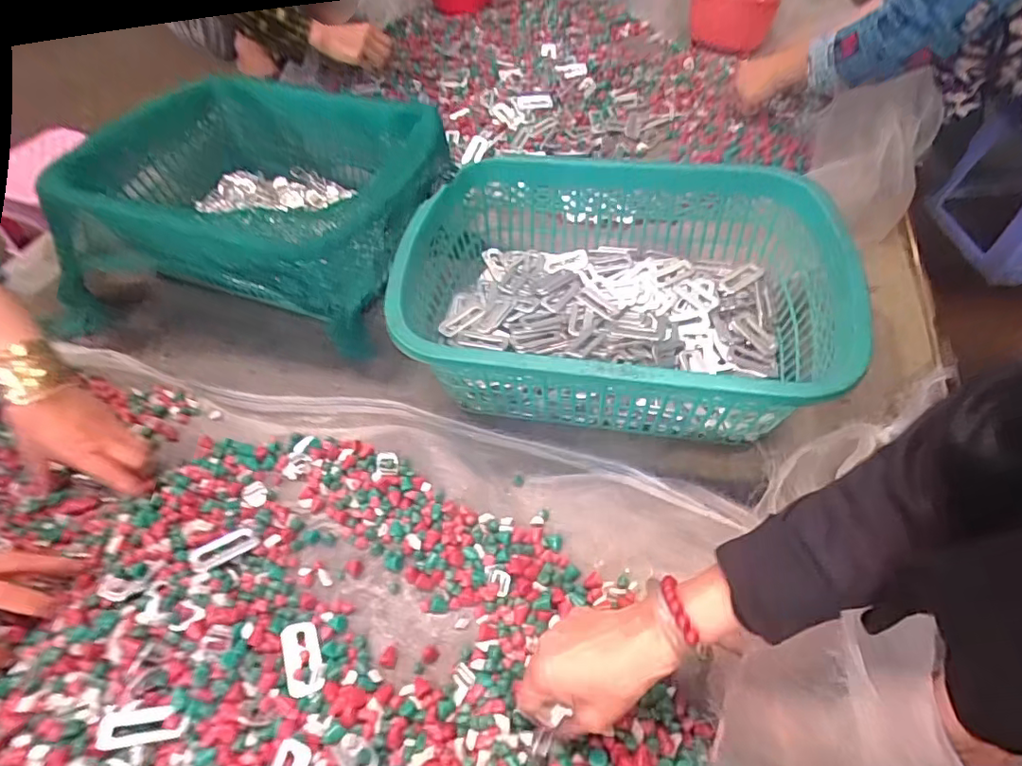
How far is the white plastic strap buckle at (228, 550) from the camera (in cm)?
53.0
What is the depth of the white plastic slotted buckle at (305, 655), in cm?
47.9
